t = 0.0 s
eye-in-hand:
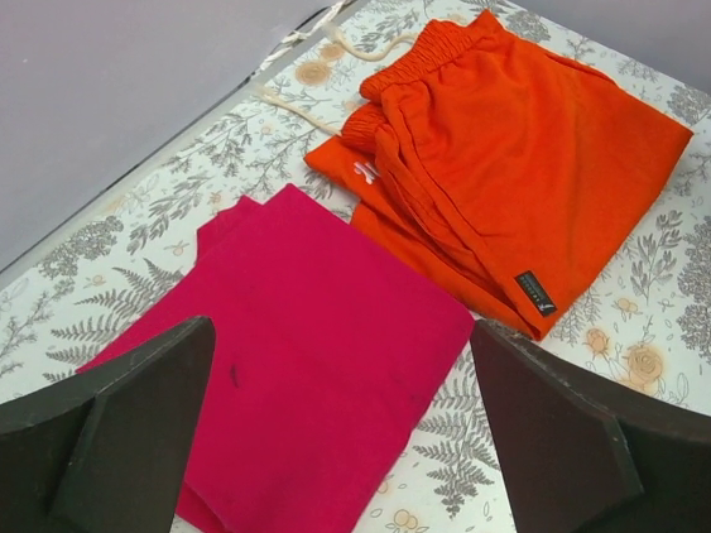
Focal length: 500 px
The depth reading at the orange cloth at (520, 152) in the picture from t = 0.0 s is 44.9 centimetres.
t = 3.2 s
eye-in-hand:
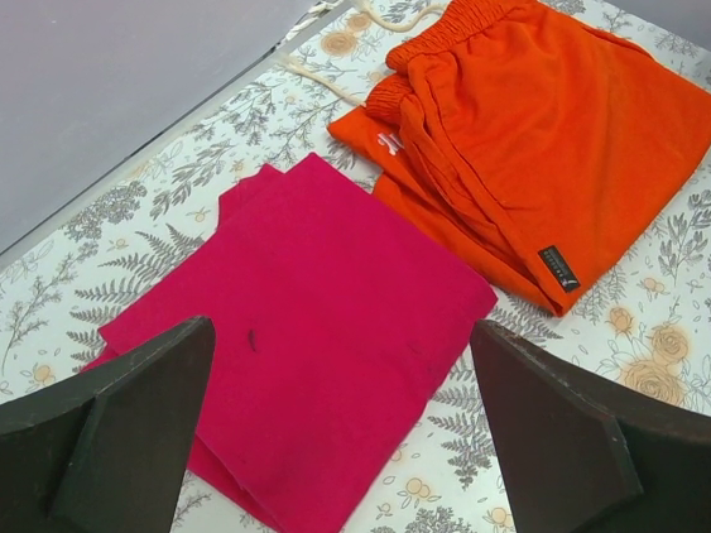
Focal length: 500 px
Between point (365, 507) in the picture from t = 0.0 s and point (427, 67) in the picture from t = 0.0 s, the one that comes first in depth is point (365, 507) in the picture from t = 0.0 s.
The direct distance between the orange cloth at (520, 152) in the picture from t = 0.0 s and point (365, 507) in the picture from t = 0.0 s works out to 32.4 centimetres.
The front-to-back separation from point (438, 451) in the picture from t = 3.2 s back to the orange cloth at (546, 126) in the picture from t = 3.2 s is 8.1 centimetres.
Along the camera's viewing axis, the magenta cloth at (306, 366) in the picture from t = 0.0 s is 37.5 centimetres out.
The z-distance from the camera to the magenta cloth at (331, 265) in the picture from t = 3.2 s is 40.2 centimetres.
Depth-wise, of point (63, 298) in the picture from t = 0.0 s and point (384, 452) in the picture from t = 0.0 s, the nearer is point (384, 452) in the picture from t = 0.0 s.
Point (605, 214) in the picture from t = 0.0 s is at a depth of 44.3 centimetres.
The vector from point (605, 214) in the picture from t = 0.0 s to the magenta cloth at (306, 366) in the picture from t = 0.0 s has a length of 29.6 centimetres.
